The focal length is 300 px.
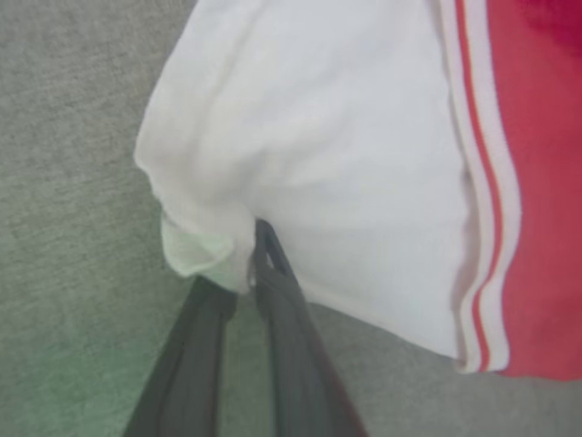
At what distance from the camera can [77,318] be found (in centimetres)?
8.0

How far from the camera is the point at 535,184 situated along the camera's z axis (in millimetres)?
112

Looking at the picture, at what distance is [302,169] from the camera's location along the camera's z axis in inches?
3.53

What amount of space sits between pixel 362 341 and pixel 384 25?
10.4 cm

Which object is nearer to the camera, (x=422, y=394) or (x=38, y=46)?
(x=38, y=46)

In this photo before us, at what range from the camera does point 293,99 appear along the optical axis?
0.285ft

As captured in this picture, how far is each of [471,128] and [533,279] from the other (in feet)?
0.198

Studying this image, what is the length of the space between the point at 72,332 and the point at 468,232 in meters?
0.132

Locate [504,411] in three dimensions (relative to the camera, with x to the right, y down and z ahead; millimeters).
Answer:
(87, 79, 127)

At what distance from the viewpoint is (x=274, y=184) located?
0.088 metres

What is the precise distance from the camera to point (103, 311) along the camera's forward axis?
8.2cm

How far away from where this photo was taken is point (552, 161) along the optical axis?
0.114 metres

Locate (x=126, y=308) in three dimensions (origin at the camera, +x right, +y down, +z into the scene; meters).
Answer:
(-0.049, 0.027, 0.083)

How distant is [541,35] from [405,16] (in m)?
0.055

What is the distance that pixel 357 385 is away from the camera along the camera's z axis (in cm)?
10.8

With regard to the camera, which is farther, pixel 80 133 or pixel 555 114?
pixel 555 114

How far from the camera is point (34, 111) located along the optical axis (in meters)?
0.072

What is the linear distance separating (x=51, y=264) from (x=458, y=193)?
0.131 m

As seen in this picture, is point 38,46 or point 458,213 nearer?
point 38,46

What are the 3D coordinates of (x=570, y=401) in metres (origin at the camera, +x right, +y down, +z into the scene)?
(0.126, 0.082, 0.139)
